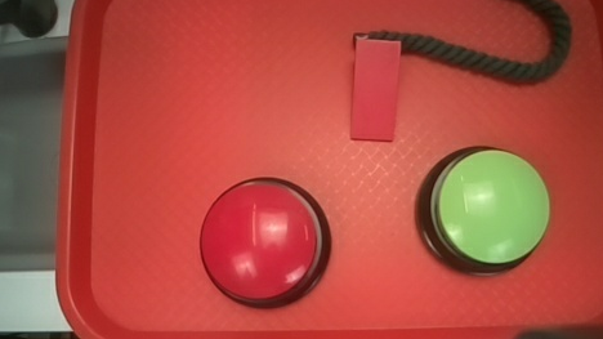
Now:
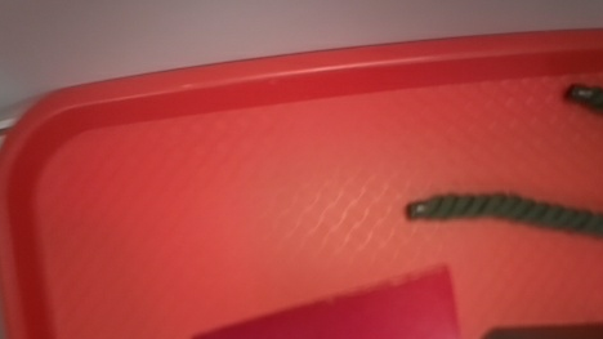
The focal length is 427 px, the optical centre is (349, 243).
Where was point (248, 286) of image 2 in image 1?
[236, 85]
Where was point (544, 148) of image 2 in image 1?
[460, 15]
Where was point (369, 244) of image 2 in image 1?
[325, 65]
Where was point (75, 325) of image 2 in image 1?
[112, 101]
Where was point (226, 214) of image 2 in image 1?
[228, 36]
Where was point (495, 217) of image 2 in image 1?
[419, 56]
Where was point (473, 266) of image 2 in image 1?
[400, 88]
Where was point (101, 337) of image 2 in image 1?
[129, 110]
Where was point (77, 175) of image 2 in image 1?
[134, 5]
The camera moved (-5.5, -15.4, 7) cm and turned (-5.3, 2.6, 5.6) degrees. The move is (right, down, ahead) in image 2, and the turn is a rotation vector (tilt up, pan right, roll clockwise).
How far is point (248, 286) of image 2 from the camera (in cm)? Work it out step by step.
Same point in image 1: (236, 85)
Lens distortion: small
Without the rotation = (236, 85) rotated by (5.3, -2.6, -5.6) degrees = (192, 49)
Shift in y = 49 - 286 = -237 px
Pixels from centre = 49 - 243 = -194 px
Depth = (focal length · move down - pixels from centre · move ahead) / shift = (427 · (-15.4) - (-194) · 7) / (-237) = (-6575.8 - (-1358)) / (-237) = -5217.8 / (-237) = 22.0 cm
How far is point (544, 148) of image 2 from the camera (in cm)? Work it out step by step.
Same point in image 1: (460, 15)
Lens distortion: small
Without the rotation = (460, 15) rotated by (5.3, -2.6, -5.6) degrees = (420, -45)
Shift in y = -45 - 148 = -193 px
Pixels from centre = -45 - 243 = -288 px
Depth = (focal length · move down - pixels from centre · move ahead) / shift = (427 · (-15.4) - (-288) · 7) / (-193) = (-6575.8 - (-2016)) / (-193) = -4559.8 / (-193) = 23.6 cm
